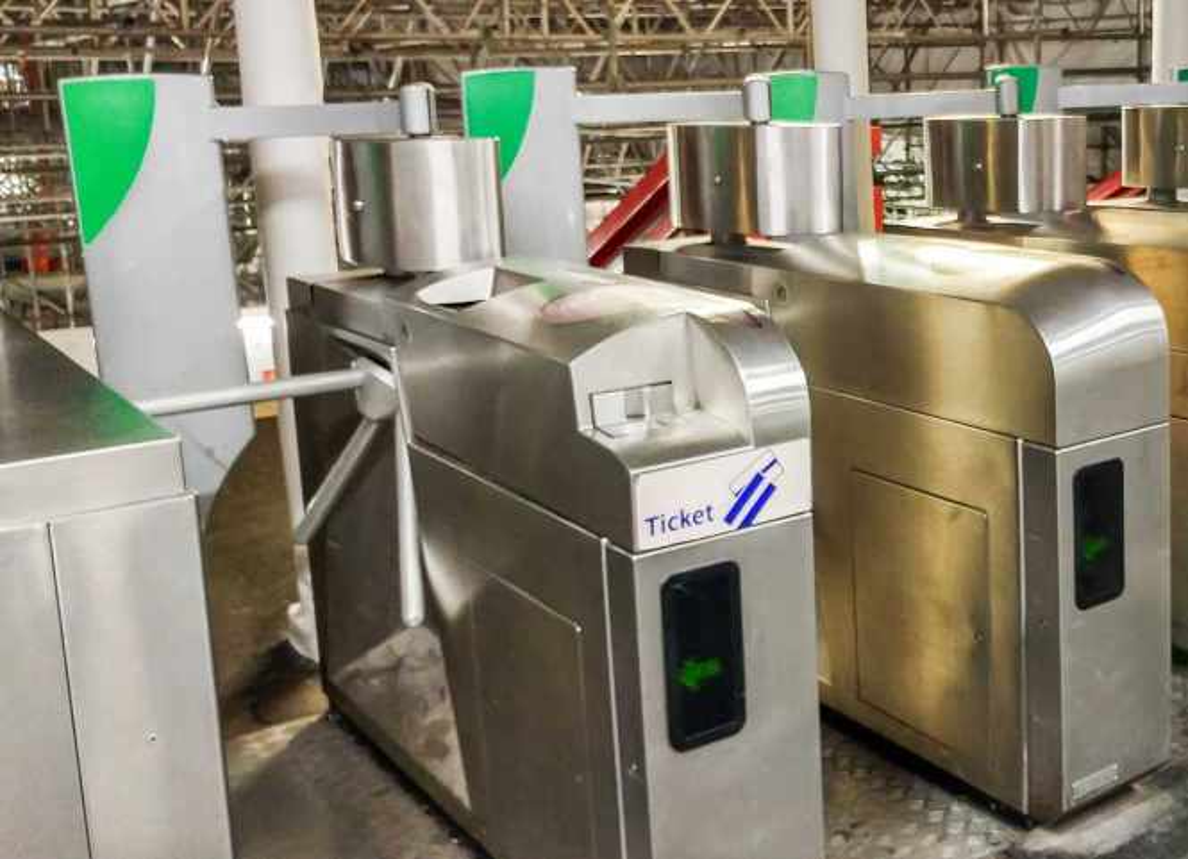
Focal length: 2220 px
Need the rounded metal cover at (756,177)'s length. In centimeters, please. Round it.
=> roughly 36 cm
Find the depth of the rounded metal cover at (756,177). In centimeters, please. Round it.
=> roughly 465 cm
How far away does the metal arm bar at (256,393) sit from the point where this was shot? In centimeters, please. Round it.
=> roughly 396 cm
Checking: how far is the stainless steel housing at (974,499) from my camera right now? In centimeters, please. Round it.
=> roughly 429 cm
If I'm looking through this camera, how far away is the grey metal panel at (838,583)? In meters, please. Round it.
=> roughly 4.74 m
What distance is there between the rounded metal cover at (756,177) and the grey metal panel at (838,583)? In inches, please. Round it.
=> roughly 35 in
